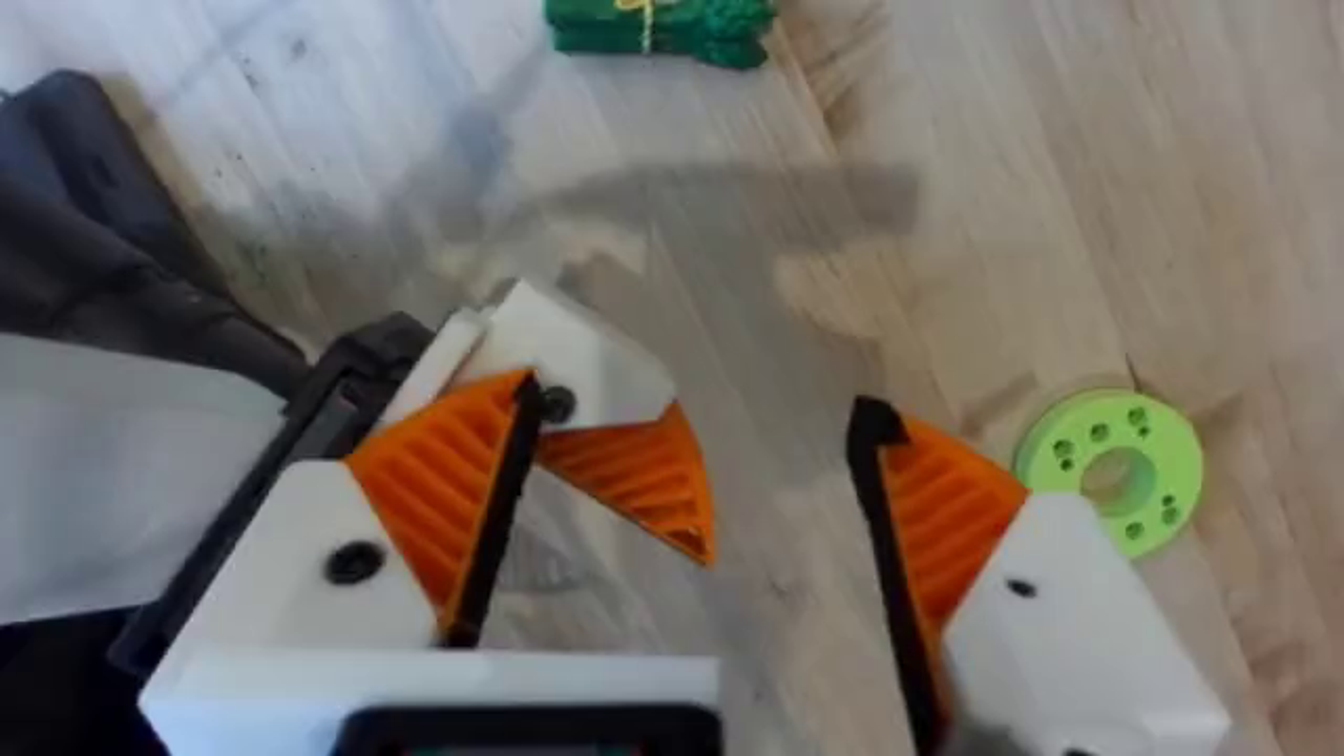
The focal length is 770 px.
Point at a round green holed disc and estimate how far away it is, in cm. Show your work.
Position in the image: (1107, 448)
Opposite edges: (1048, 412), (1192, 511)
Apparent size = √((1192 - 1048)² + (511 - 412)²) = 175 px
Physical size ≈ 8.9 cm
Depth = focal length × physical size / apparent size = 770 × 8.9 / 175 = 39.2 cm
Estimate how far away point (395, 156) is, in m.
0.359
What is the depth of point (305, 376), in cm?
18.9
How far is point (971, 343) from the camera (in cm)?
38.3
